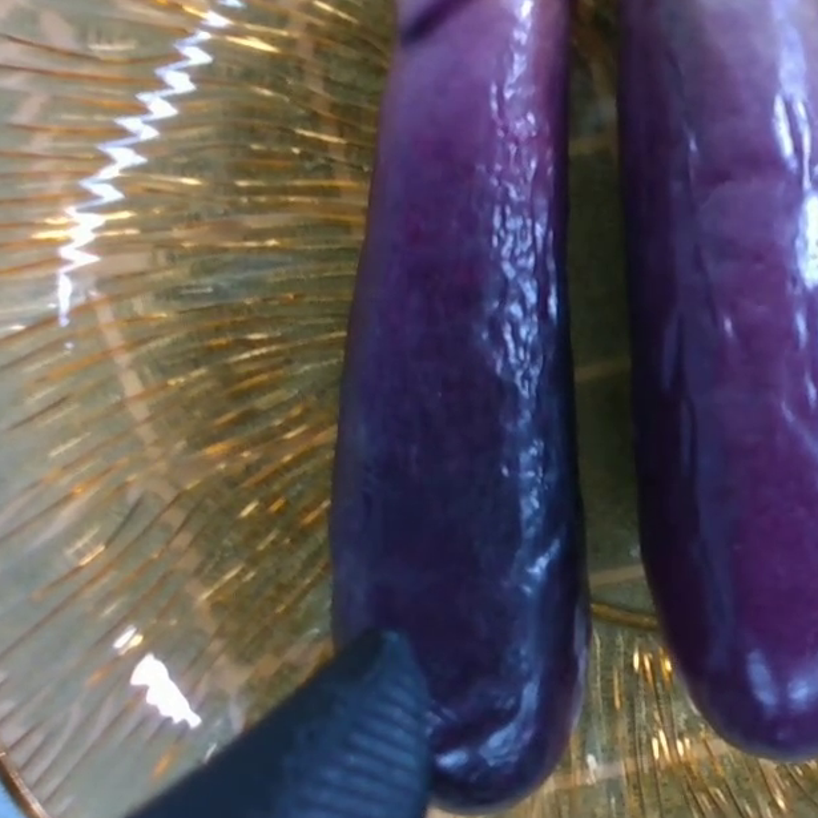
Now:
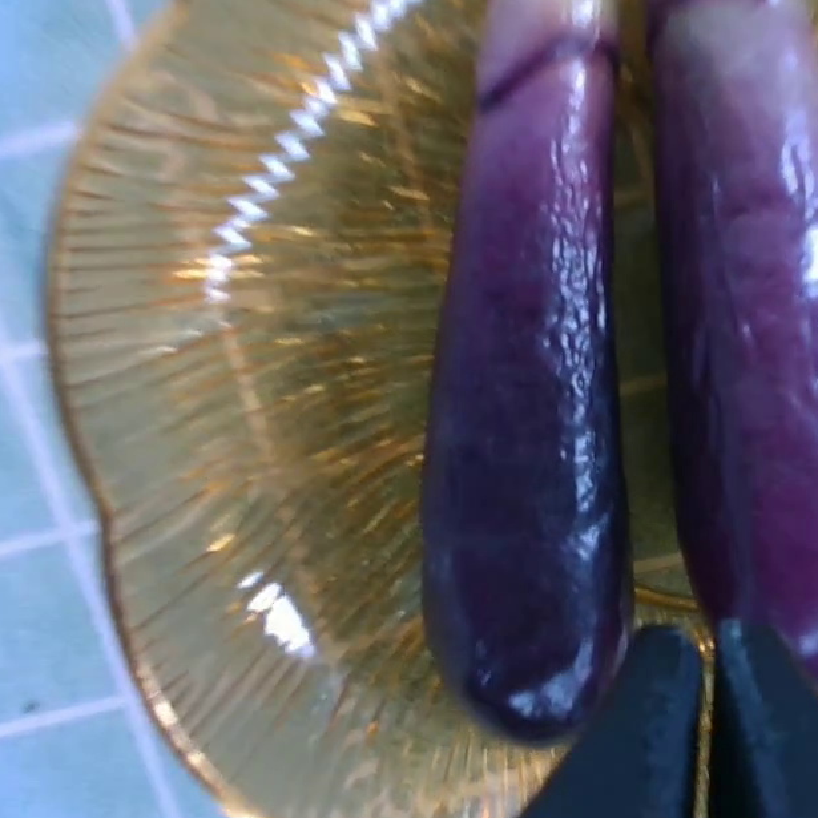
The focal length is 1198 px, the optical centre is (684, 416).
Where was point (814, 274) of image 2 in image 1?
[811, 257]
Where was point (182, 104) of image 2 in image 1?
[29, 28]
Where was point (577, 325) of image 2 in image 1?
[523, 311]
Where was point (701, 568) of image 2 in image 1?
[670, 608]
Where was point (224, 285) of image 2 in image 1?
[92, 247]
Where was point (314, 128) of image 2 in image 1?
[201, 56]
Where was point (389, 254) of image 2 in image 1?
[295, 210]
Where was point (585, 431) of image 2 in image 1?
[532, 441]
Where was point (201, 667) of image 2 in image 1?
[76, 697]
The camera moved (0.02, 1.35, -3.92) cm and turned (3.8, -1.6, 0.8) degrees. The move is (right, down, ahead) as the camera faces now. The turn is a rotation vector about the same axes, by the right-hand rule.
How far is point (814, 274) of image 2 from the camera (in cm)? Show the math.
Same point in image 1: (811, 257)
Lens distortion: small
With the camera's turn undone = (811, 257) rotated by (-3.8, 1.6, -0.8) degrees = (842, 335)
Shift in y = 335 − 274 = 61 px
Pixels from centre = 335 − 416 = -81 px
Depth = (focal length × move down − pixels from centre × move ahead) / shift = (1198 × 1.35 − (-81) × (-3.92)) / 61 = (1617.3 − 317.52) / 61 = 1299.78 / 61 = 21.3 cm
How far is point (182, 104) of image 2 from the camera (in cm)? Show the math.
Same point in image 1: (29, 28)
Lens distortion: small
With the camera's turn undone = (29, 28) rotated by (-3.8, 1.6, -0.8) degrees = (79, 128)
Shift in x = 79 − 182 = -103 px
Pixels from centre = 79 − 684 = -605 px
Depth = (focal length × move right − pixels from centre × move ahead) / shift = (1198 × 0.02 − (-605) × (-3.92)) / (-103) = (23.96 − 2371.6) / (-103) = -2347.64 / (-103) = 22.8 cm
